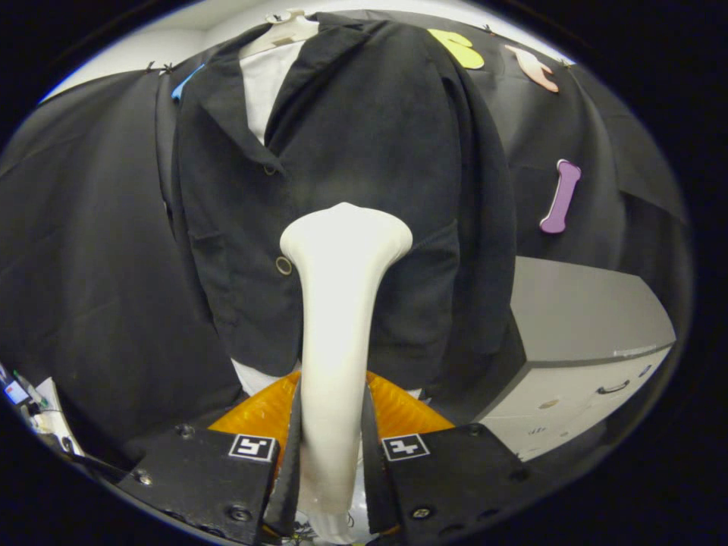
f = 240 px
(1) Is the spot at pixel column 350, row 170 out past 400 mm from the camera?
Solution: No.
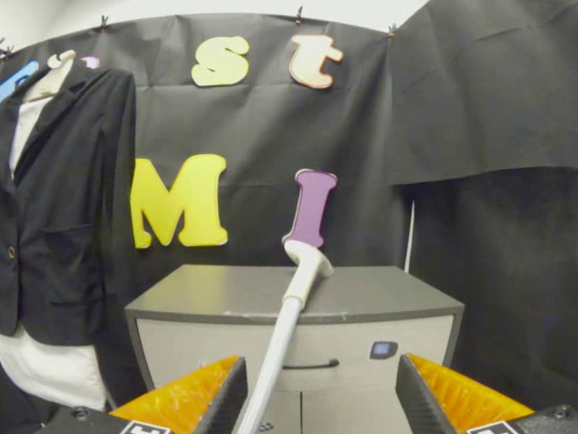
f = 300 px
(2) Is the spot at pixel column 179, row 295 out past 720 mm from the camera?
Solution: No.
